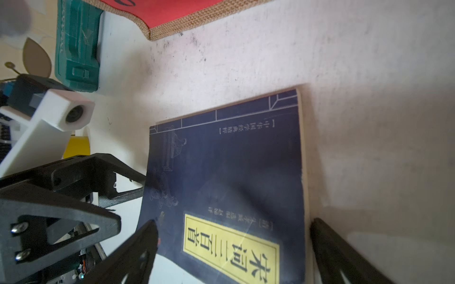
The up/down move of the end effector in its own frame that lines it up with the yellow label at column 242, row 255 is 4 centimeters down.
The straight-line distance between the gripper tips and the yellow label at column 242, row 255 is 4 centimeters.
